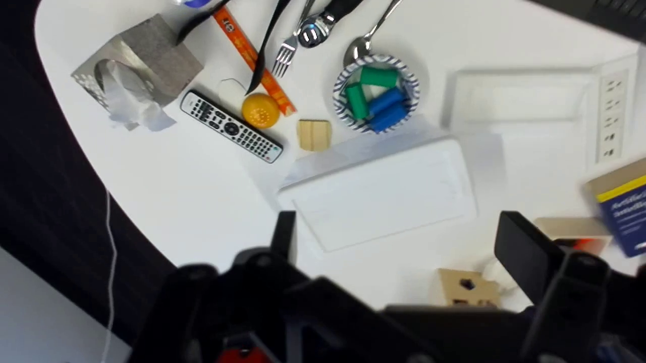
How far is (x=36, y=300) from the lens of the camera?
2.136 meters

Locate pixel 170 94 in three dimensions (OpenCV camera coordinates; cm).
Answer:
(-23.6, -13.4, 56.4)

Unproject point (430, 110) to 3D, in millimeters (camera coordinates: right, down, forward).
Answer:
(198, -136, 697)

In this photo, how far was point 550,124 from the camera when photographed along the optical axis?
0.722 m

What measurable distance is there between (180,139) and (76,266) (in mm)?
2021

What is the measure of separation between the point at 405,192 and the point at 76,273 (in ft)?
7.907

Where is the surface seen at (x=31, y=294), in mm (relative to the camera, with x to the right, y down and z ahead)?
(-1683, 639, 2118)

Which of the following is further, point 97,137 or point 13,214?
point 13,214

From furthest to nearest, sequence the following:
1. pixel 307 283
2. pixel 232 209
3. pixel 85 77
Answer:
pixel 232 209 > pixel 85 77 > pixel 307 283

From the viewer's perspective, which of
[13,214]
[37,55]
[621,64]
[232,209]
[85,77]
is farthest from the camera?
[13,214]

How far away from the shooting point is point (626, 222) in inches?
32.33

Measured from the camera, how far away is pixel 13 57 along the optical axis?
147.0cm

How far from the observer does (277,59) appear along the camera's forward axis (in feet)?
2.116

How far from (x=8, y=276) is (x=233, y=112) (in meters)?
2.157

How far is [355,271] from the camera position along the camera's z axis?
3.287ft

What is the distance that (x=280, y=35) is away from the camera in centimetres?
62.2

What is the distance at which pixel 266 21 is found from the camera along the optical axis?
1.997 ft

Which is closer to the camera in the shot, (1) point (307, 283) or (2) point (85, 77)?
(1) point (307, 283)

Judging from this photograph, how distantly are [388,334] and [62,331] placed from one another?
9.149ft

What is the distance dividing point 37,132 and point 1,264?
35.23 inches

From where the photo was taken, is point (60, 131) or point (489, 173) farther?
point (60, 131)

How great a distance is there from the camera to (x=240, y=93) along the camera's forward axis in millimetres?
693

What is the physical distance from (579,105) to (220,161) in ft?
2.336
